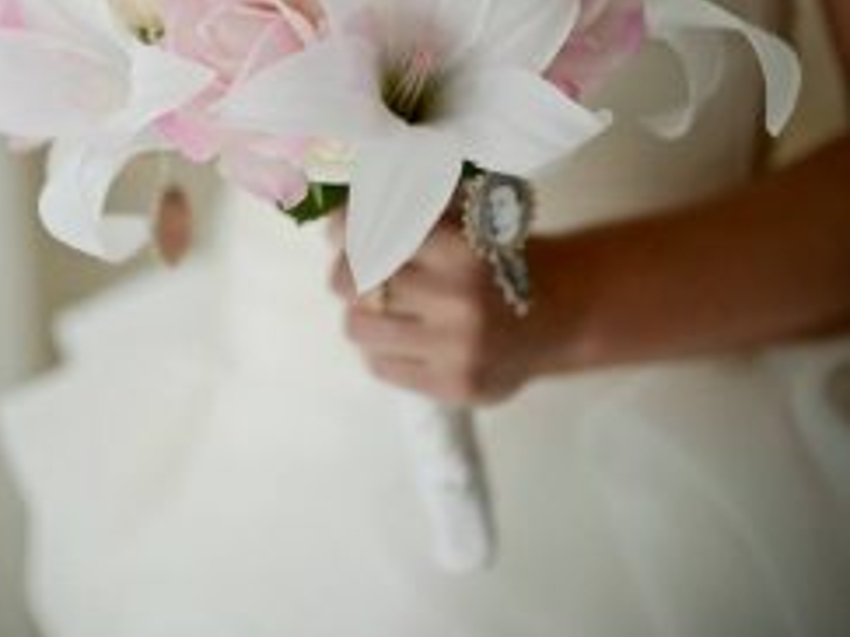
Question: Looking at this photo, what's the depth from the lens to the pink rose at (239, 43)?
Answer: From the viewpoint of this photo, the pink rose at (239, 43) is 29.5 in away.

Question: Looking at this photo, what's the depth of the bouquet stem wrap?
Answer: From the viewpoint of this photo, the bouquet stem wrap is 36.9 in away.

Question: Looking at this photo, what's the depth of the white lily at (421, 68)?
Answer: From the viewpoint of this photo, the white lily at (421, 68) is 30.0 in away.

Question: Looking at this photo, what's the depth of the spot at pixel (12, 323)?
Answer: From the viewpoint of this photo, the spot at pixel (12, 323) is 48.8 in away.

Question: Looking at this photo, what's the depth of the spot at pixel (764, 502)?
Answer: From the viewpoint of this photo, the spot at pixel (764, 502) is 38.0 in away.

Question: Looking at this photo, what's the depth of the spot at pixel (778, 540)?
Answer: From the viewpoint of this photo, the spot at pixel (778, 540) is 37.6 in away.

